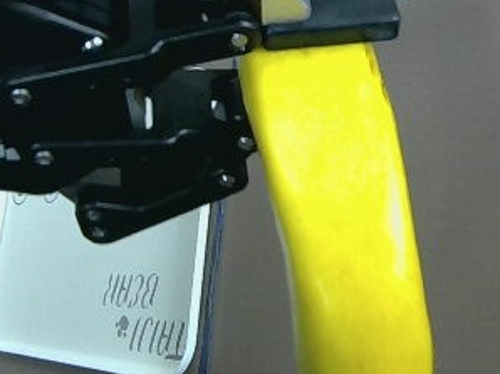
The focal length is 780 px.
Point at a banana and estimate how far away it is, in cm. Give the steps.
Pixel: (317, 106)
Edge pixels: (289, 275), (416, 251)
Size in pixels = √((416 − 289)² + (275 − 251)²) = 129 px
True size ≈ 3.5 cm
Distance = focal length × true size ÷ size in pixels = 780 × 3.5 ÷ 129 = 21.2 cm
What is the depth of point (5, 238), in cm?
87.5
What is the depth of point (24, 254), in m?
0.838
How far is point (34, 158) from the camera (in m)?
0.218
